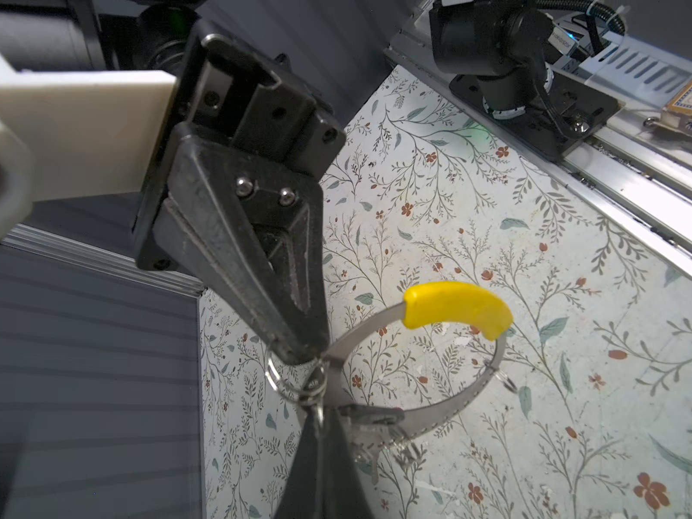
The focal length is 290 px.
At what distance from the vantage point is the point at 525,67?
12.25 inches

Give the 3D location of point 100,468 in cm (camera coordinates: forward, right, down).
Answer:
(45.6, -41.5, 33.1)

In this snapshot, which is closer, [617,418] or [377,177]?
[617,418]

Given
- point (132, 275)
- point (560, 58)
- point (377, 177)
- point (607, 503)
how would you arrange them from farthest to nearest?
1. point (132, 275)
2. point (377, 177)
3. point (560, 58)
4. point (607, 503)

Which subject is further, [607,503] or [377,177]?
[377,177]

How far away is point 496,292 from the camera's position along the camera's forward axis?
0.327m

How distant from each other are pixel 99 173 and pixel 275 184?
0.221ft

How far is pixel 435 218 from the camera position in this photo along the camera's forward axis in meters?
0.401

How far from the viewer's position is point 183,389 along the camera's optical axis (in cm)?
63.9

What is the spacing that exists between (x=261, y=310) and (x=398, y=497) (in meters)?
0.330

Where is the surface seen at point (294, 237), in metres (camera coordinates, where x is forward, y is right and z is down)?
(0.133, -0.024, -0.010)

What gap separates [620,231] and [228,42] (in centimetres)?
34.2

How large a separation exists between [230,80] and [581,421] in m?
0.338

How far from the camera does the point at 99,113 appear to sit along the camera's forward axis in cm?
8.9

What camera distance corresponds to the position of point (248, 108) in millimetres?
109

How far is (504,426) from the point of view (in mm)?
288

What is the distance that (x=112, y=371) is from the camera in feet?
1.802
